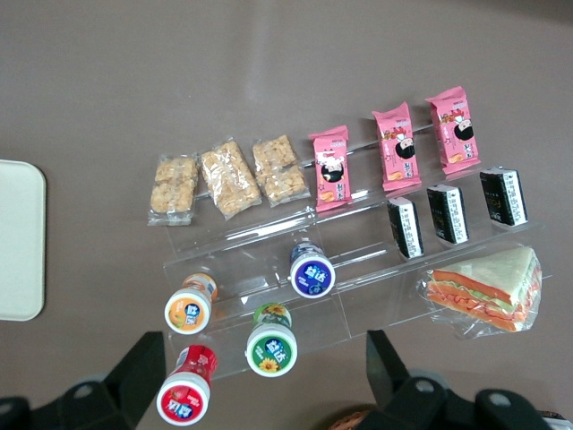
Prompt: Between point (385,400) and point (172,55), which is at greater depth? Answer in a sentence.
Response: Ranking point (385,400) and point (172,55) by depth, the farther comes out as point (172,55).

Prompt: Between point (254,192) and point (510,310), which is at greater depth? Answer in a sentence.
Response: Ranking point (254,192) and point (510,310) by depth, the farther comes out as point (254,192).

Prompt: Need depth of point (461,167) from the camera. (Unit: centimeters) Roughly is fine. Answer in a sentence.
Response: Point (461,167) appears at a camera distance of 53 cm.

